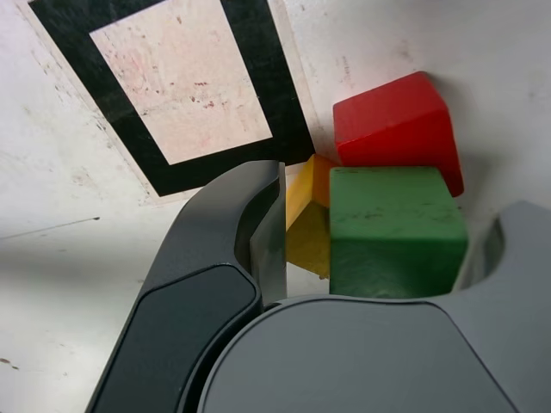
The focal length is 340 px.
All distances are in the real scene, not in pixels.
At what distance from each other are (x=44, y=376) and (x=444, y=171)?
0.487 m

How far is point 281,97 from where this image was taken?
0.156m

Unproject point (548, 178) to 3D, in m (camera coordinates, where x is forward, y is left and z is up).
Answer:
(0.168, -0.139, 0.014)

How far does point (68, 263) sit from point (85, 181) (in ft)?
0.301

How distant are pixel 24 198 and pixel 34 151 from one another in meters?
0.044

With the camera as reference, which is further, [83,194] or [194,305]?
[83,194]

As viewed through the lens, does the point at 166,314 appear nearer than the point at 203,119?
Yes

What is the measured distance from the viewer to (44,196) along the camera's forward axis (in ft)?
0.698

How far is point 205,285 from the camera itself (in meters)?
0.073

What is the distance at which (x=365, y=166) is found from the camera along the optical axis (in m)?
0.135

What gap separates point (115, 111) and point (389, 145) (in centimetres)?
13.3

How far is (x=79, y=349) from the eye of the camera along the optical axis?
1.135ft

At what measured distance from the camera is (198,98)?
0.528 feet

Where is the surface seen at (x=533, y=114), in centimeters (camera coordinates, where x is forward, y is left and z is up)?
(14.9, -11.7, 4.2)

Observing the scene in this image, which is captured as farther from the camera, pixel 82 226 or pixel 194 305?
pixel 82 226

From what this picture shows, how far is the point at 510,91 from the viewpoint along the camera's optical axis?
144 millimetres

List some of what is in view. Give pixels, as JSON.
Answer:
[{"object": "green cube", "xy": [395, 231]}]

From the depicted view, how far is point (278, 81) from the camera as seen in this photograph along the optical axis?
152 mm
